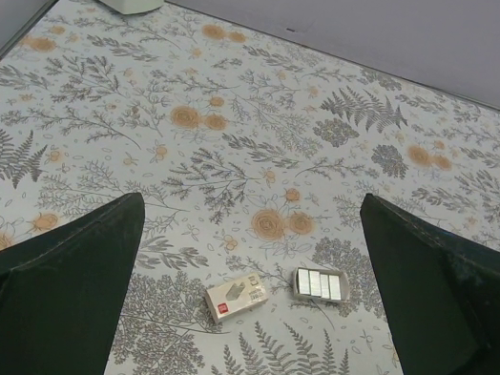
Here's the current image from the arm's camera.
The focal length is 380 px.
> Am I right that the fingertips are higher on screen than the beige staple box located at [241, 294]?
yes
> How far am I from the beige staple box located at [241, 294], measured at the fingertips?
24.0 cm
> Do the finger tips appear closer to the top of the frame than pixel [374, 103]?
no
